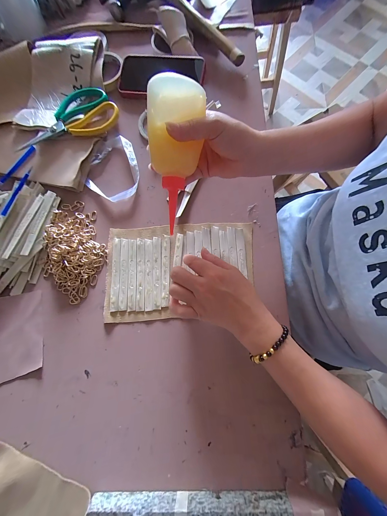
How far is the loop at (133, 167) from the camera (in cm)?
34.8
